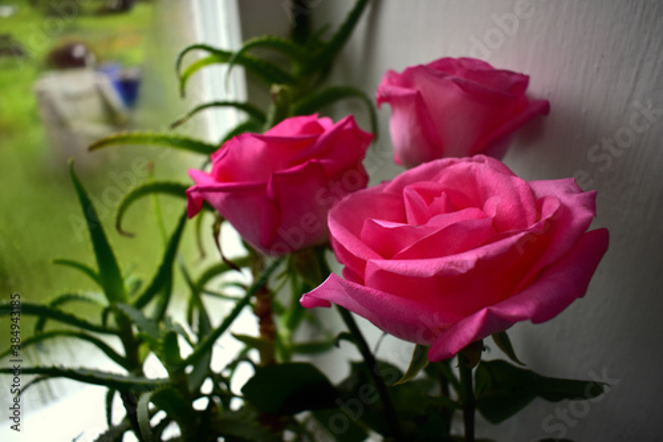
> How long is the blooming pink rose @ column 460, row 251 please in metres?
close to 0.090 m
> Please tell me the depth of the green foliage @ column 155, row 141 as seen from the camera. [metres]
Approximately 0.313 m.
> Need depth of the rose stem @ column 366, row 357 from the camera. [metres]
About 0.266 m.
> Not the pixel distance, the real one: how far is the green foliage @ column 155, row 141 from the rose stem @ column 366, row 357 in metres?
About 0.140 m apart.
